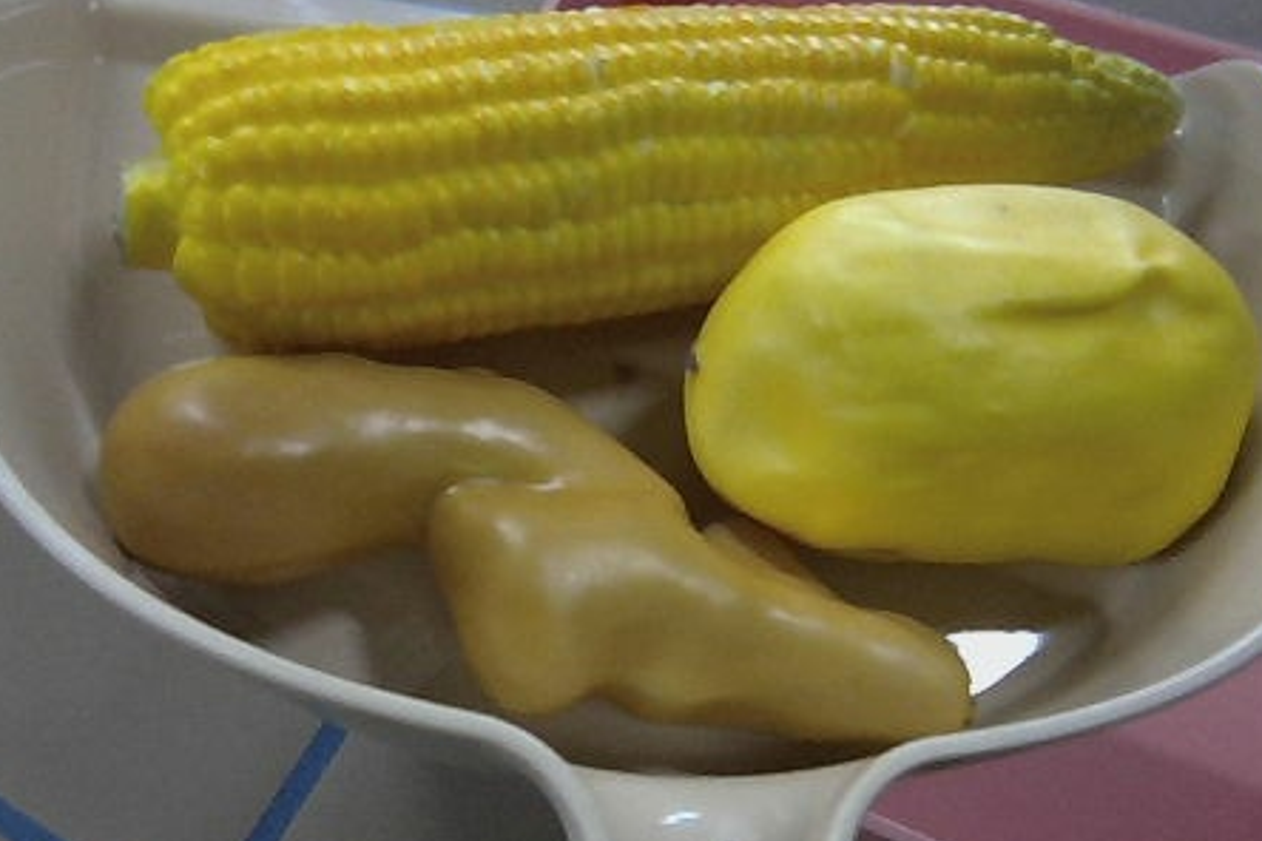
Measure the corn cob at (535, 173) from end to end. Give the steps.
Real span ≈ 17.2 cm
Edges: (126, 202), (1170, 130)
Span in pixels = √((1170 − 126)² + (202 − 130)²) = 1046 px
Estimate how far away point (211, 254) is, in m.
0.188
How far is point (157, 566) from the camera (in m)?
0.191
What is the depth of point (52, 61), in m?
0.215
